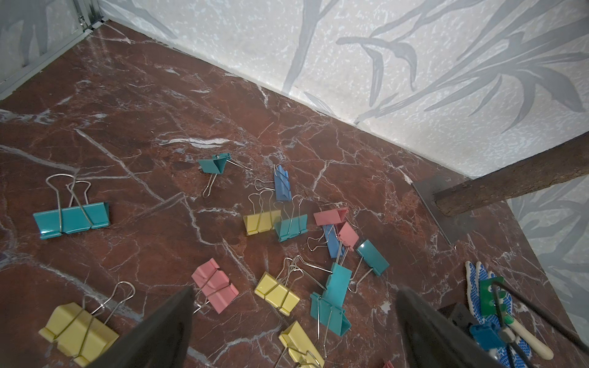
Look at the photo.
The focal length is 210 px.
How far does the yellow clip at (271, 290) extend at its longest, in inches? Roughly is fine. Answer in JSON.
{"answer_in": 2}
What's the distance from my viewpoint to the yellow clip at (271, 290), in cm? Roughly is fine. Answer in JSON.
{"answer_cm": 25}
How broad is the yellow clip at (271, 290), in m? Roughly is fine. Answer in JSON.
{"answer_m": 0.03}
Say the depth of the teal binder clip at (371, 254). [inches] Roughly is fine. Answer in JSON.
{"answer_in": 13}
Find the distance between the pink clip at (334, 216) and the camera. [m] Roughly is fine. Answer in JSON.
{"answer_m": 0.31}
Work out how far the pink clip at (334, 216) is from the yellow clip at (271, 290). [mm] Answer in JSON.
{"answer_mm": 129}
